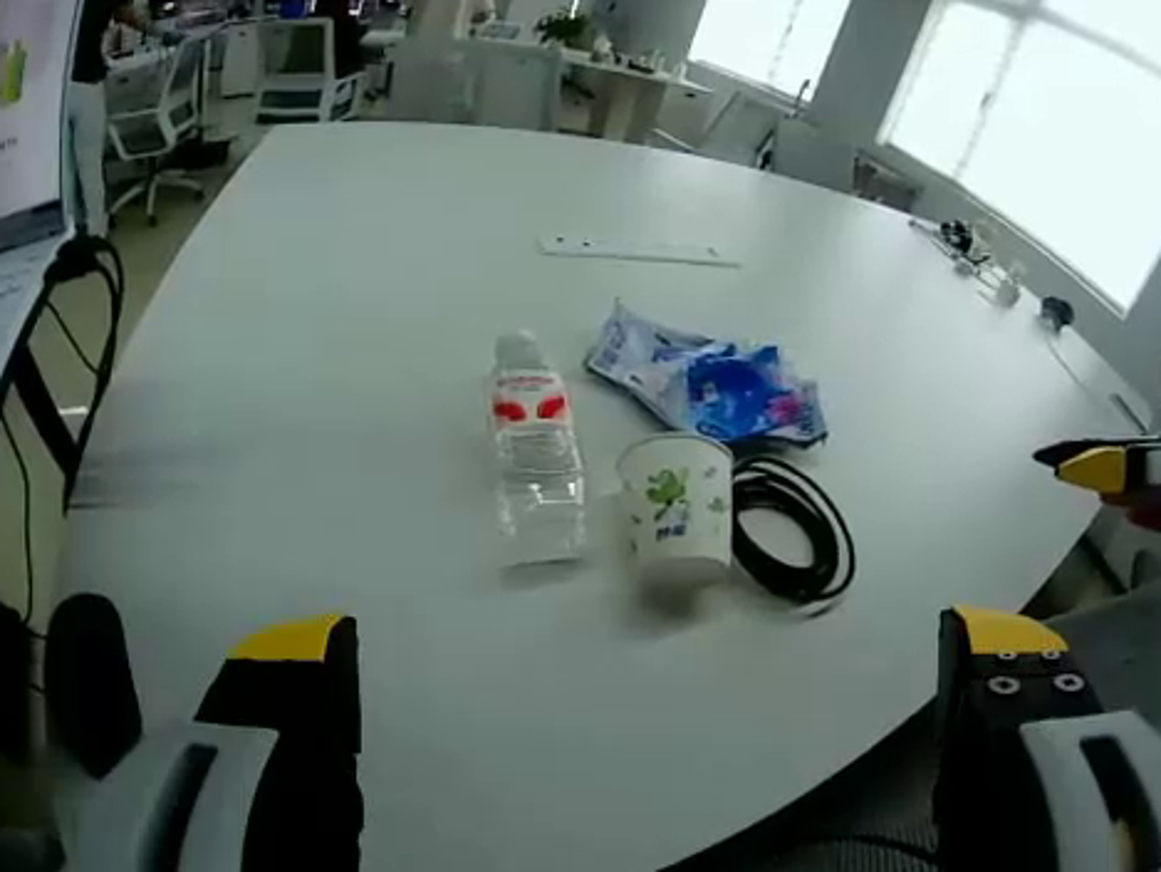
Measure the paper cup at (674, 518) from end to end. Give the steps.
Physical size ≈ 9.2 cm
Edge pixels: (674, 434), (674, 590)
Apparent size = 590 - 434 = 156 px
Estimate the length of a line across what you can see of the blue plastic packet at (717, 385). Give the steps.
Physical size ≈ 20.7 cm
Edge pixels: (592, 351), (821, 413)
Apparent size = sqrt((821 - 592)^2 + (413 - 351)^2) = 237 px
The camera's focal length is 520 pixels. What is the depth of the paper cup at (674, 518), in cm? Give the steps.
Depth = focal length * physical size / apparent size = 520 * 9.2 / 156 = 30.7 cm
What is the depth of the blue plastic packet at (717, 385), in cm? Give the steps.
Depth = focal length * physical size / apparent size = 520 * 20.7 / 237 = 45.4 cm
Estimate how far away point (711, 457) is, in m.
0.31
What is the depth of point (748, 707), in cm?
25.1
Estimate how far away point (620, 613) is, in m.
0.28
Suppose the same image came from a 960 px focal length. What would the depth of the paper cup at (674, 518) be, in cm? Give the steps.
Depth = focal length * physical size / apparent size = 960 * 9.2 / 156 = 56.6 cm
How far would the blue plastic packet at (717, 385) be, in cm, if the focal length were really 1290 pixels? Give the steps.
Depth = focal length * physical size / apparent size = 1290 * 20.7 / 237 = 112.7 cm
